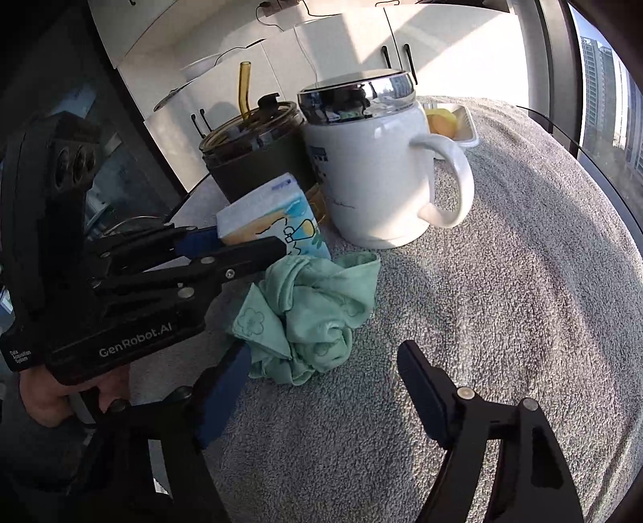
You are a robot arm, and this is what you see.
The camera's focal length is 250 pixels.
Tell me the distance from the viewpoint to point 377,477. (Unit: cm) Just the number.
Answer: 9.1
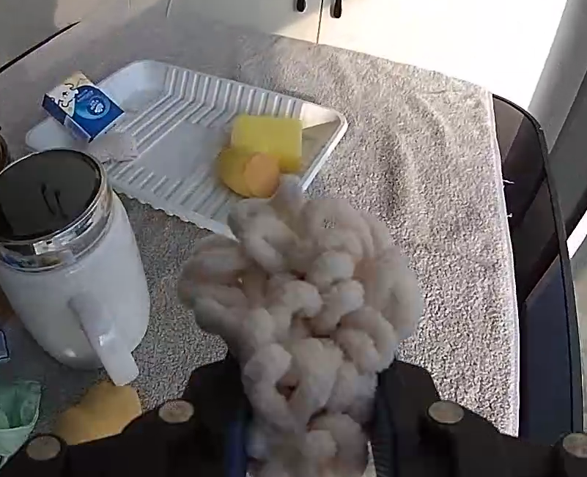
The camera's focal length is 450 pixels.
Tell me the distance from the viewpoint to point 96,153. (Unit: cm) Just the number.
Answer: 39.1
